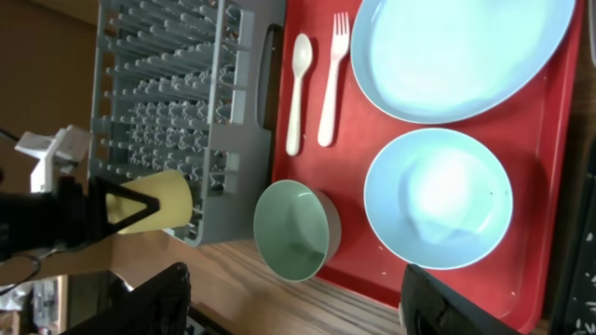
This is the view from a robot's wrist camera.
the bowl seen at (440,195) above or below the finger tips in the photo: above
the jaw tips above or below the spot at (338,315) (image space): above
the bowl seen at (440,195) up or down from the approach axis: down
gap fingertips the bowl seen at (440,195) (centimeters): 24
